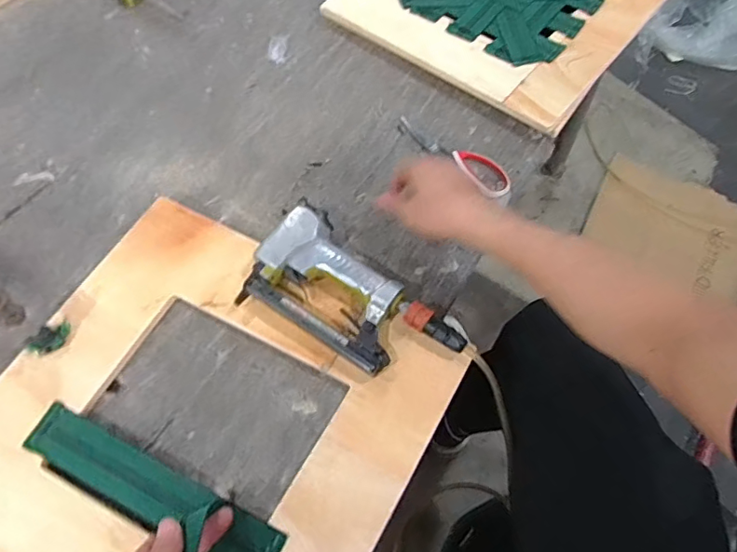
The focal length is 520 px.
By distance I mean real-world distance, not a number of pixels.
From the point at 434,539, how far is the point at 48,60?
1.015 m

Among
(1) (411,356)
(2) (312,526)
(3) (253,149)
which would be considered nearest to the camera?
(2) (312,526)

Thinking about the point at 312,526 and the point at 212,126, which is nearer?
the point at 312,526

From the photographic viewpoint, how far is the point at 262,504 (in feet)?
1.796

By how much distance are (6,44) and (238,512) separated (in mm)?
790

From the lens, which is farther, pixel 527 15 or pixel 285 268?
pixel 527 15

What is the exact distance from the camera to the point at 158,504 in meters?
0.547

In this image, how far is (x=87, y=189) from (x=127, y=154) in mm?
67

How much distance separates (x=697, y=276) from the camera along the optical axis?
1.144 metres

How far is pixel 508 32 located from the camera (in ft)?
2.528

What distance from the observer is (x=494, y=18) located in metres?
0.785

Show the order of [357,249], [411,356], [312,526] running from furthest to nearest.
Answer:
[357,249], [411,356], [312,526]

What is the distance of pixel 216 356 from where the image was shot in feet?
2.042

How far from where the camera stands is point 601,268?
1.443 ft

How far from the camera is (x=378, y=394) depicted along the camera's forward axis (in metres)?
0.570

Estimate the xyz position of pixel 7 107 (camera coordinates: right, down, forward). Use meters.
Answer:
(-0.500, -0.241, 0.813)

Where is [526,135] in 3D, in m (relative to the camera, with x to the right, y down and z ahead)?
(0.232, -0.205, 0.726)

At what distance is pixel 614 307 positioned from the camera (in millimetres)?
439

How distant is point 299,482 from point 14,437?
28.6 centimetres

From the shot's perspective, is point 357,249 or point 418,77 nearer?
point 357,249

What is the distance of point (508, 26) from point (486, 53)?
68 mm

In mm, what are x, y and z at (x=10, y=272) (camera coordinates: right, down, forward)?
(-412, -7, 685)

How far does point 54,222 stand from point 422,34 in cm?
56.3
